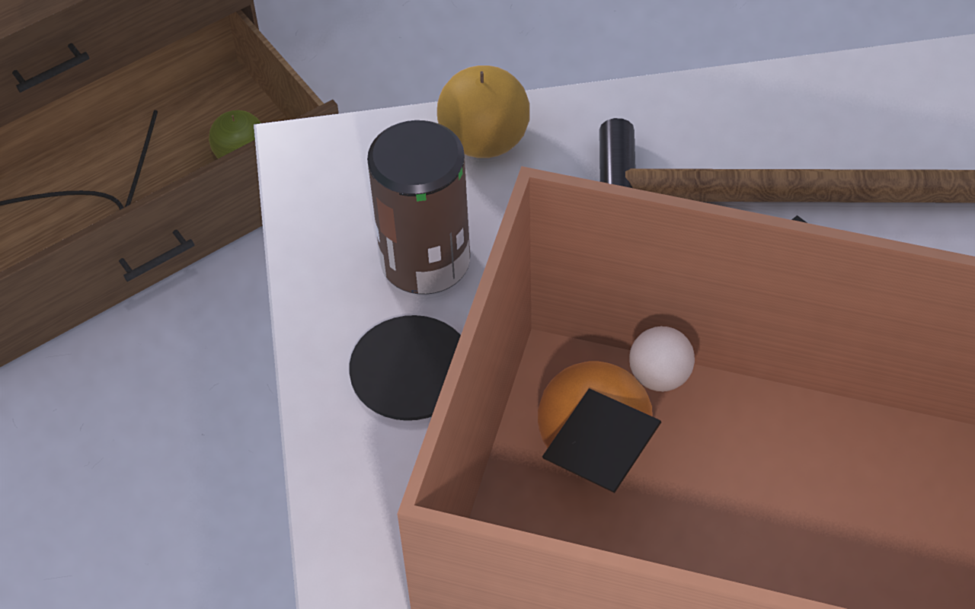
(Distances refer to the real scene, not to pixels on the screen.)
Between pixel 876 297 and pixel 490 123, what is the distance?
1.094 ft

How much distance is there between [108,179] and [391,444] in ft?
4.697

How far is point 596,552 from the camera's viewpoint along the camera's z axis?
3.076 ft

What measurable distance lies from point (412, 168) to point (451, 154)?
29 millimetres

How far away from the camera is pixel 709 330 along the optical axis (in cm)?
117.2

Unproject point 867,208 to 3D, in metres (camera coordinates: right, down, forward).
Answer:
(0.283, -0.071, 1.289)

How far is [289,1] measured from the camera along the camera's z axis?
271.5 centimetres

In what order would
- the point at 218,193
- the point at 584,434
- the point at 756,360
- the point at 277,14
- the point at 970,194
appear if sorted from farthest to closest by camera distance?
the point at 277,14 → the point at 218,193 → the point at 970,194 → the point at 756,360 → the point at 584,434

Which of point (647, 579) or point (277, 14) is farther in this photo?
point (277, 14)

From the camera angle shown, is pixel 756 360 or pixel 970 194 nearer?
pixel 756 360

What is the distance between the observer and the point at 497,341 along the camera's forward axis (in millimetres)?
1107

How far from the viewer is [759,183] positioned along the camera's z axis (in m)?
1.276

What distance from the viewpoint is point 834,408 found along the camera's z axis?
1.184 metres

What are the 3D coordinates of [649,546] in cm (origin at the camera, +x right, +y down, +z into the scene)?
(10.5, 15.8, 112.5)

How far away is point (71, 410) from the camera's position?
7.472 feet

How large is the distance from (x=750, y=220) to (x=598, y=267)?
123mm

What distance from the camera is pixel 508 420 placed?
1185 mm
